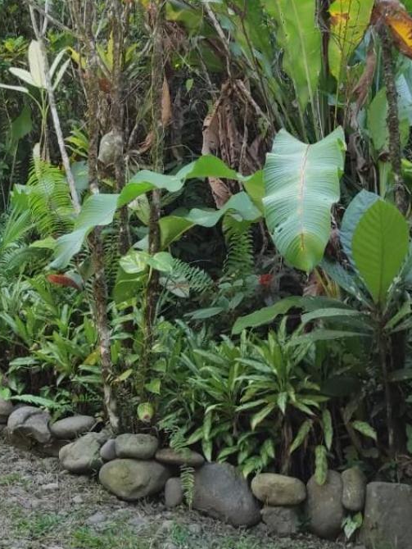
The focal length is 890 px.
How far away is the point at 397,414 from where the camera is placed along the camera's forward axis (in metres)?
3.20

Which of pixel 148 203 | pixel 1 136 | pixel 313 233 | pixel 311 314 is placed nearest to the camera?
pixel 313 233

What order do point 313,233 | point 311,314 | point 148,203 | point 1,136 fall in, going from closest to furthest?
point 313,233 → point 311,314 → point 148,203 → point 1,136

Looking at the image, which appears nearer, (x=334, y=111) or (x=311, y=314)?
(x=311, y=314)

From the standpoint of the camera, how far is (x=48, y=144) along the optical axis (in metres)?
4.94

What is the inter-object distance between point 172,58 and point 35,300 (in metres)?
1.31

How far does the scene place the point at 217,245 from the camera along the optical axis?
173 inches

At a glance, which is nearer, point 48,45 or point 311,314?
point 311,314

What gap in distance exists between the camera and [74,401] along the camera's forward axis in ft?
12.3

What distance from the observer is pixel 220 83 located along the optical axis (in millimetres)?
4193

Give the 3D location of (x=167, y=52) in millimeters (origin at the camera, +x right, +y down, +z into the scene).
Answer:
(-174, -1001, 3972)

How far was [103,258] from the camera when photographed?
3.65m

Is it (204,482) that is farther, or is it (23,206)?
(23,206)

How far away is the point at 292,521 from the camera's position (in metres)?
3.19

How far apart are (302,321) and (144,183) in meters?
0.77

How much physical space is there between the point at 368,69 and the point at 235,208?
653 mm

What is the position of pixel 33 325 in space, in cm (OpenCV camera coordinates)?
(-78, 23, 402)

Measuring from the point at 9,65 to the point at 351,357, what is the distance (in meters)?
3.03

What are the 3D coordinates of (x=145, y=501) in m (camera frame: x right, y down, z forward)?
(-0.23, 0.85, 3.37)

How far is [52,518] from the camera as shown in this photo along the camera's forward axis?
320cm

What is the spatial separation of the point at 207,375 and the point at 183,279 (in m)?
0.41

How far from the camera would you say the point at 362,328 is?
121 inches

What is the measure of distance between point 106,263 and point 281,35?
1193 mm
